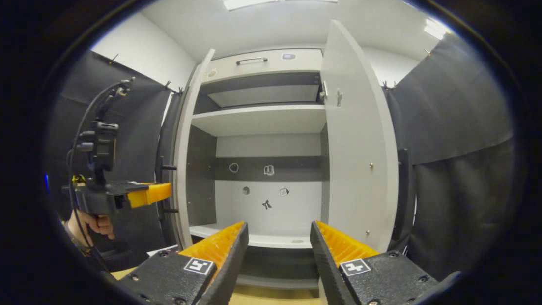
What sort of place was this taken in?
It's an indoor space with white walls, ceiling lights and dark curtain-like sheets hung on both sides.
Check whether the point at (236,76) lies at a greater depth than the shoe cabinet at (263,144). (Y/N)
N.
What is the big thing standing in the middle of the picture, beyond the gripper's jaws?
It's a pale cabinet with shelves inside and its doors open.
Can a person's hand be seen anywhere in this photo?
Yes, part of a hand is visible at the lower left.
